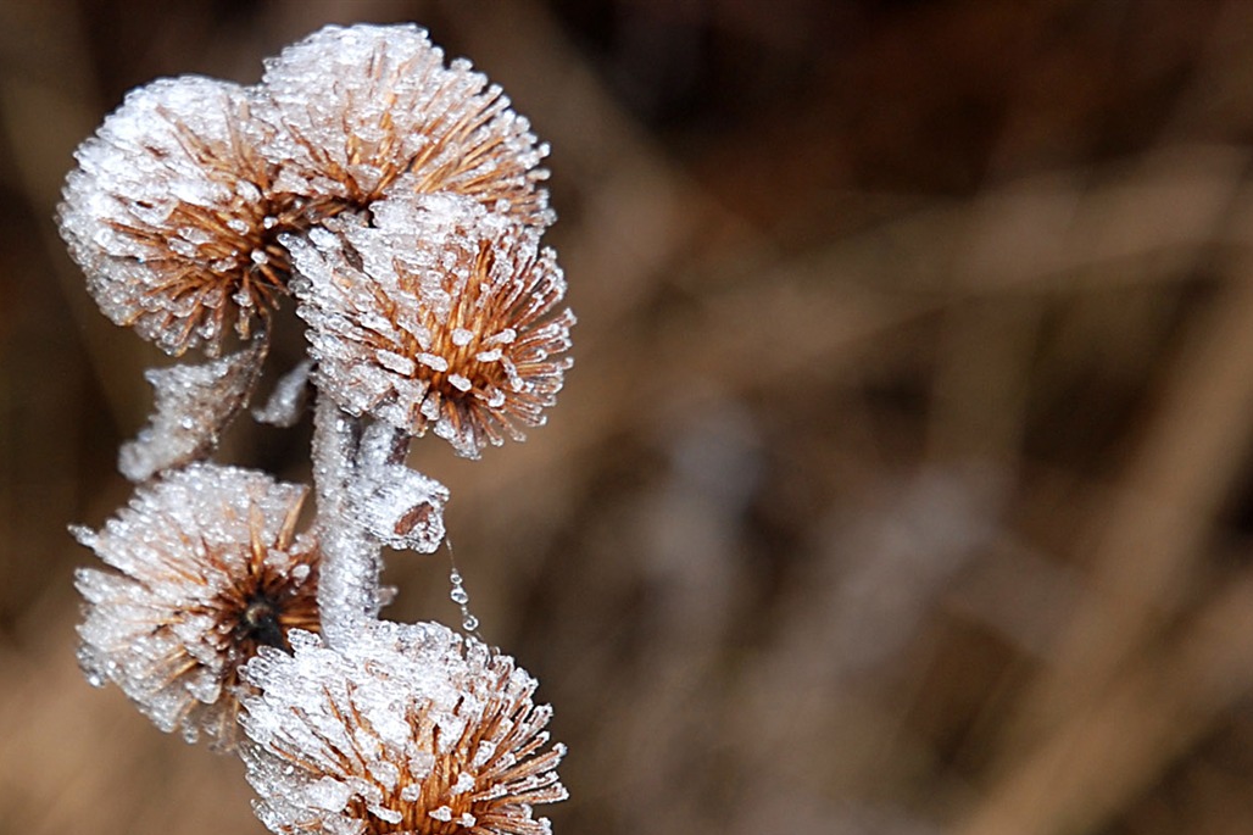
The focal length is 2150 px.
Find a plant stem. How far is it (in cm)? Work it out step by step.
Position in the image: (344, 525)
Endpoints: (323, 395), (346, 641)
Apparent size = sqrt((346 - 323)^2 + (641 - 395)^2) = 247 px
Actual size: about 1.4 cm
Depth = focal length * actual size / apparent size = 2150 * 1.4 / 247 = 12.2 cm
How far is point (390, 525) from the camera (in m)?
0.12
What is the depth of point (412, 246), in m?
0.12
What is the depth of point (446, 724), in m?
0.12
